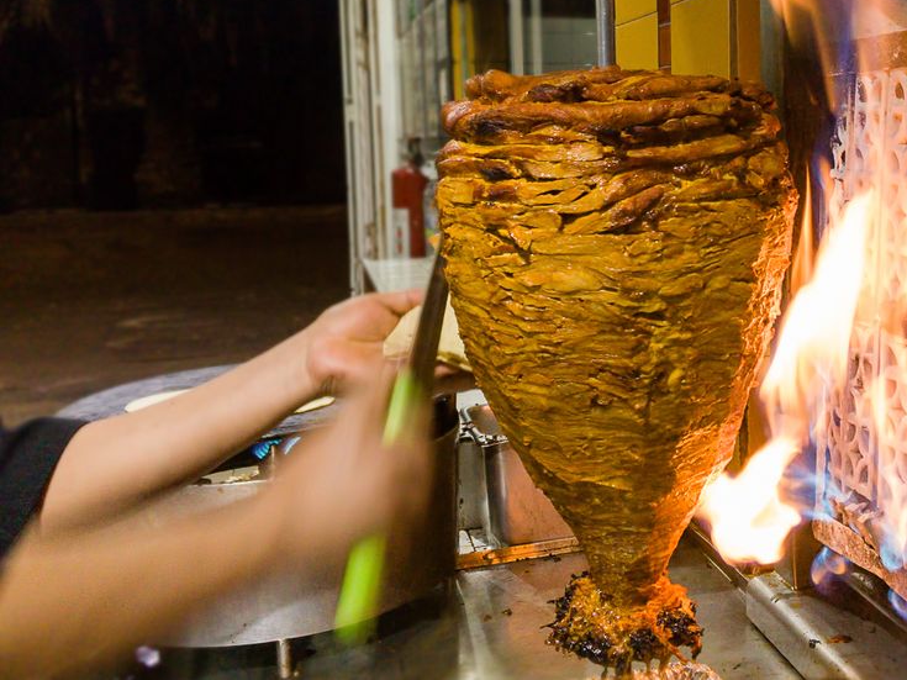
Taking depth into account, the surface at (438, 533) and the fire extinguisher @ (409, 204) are 291 centimeters apart.
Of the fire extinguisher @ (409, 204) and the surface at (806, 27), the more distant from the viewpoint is the fire extinguisher @ (409, 204).
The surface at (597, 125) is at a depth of 109 centimeters.
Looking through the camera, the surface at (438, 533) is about 142 centimeters away.
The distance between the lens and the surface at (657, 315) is 110 centimeters.
